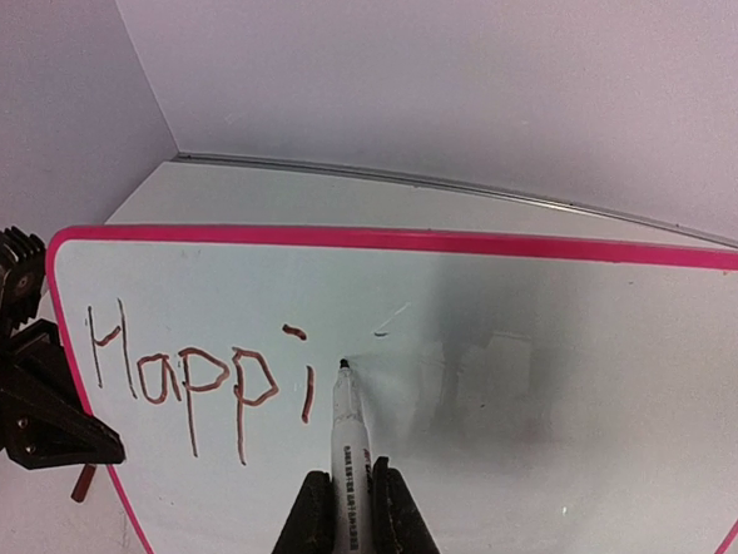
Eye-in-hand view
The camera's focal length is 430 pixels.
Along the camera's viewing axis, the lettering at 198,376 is 16.8 centimeters out.
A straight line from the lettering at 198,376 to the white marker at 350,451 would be 9.7 centimeters long.
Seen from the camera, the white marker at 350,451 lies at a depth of 9.8 centimeters.
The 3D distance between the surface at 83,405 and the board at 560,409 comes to 23.1 centimeters.
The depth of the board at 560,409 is 13.8 centimeters.
